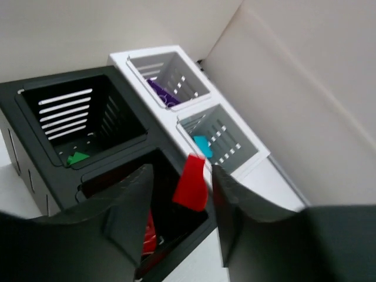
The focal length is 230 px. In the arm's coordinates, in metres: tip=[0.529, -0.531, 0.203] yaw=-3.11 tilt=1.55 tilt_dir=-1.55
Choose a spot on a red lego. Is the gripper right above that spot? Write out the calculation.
Red lego: pixel (190, 183)
Spot straight below the gripper: (156, 196)
Offset right in the image ~ 0.009 m
Offset up in the image ~ -0.005 m (as if seen from straight overhead; perspective puts the point's pixel above the landing spot)
Image right, in the arm's axes = (cos(yaw), sin(yaw)) = (cos(-3.11), sin(-3.11)) = (-1.000, -0.032)
Image up, in the arm's axes = (-sin(yaw), cos(yaw)) = (0.032, -1.000)
Move = offset right * image right + offset up * image up = 0.009 * (-1.000, -0.032) + (-0.005) * (0.032, -1.000) = (-0.009, 0.005) m
New position = tip + move = (0.529, -0.531) + (-0.009, 0.005) = (0.520, -0.526) m
Distance to move = sqrt((-0.009)**2 + 0.005**2) = 0.010 m
Lined up (within 0.02 m)? 0.010 < 0.02, so yes
